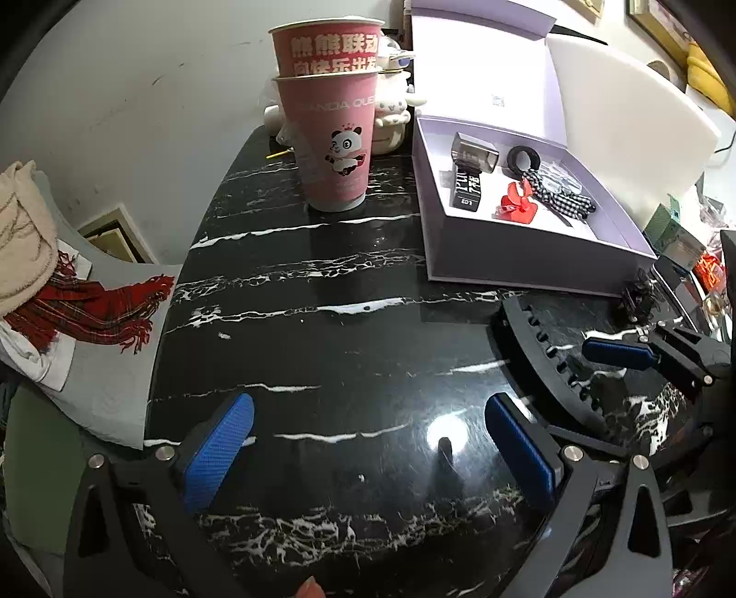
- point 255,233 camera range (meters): 0.244
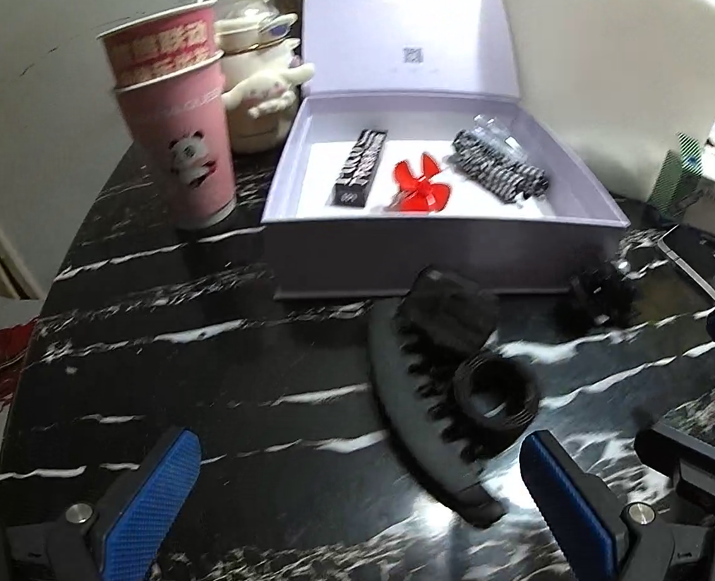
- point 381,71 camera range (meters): 0.349
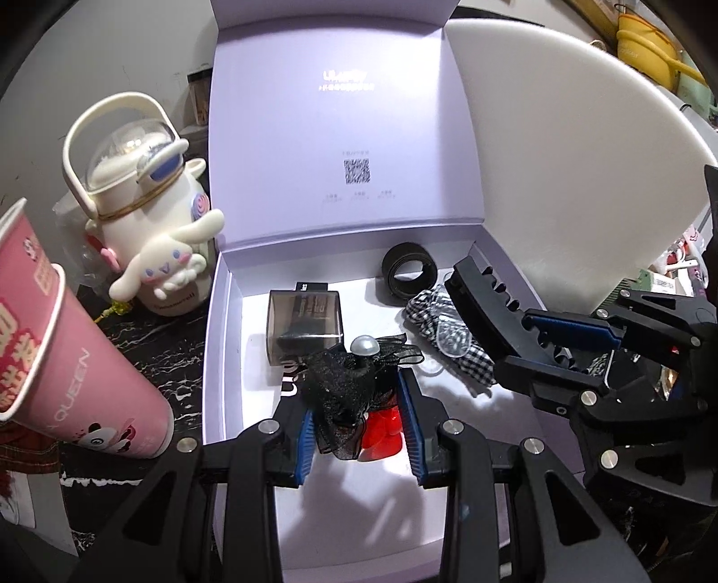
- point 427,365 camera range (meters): 0.197
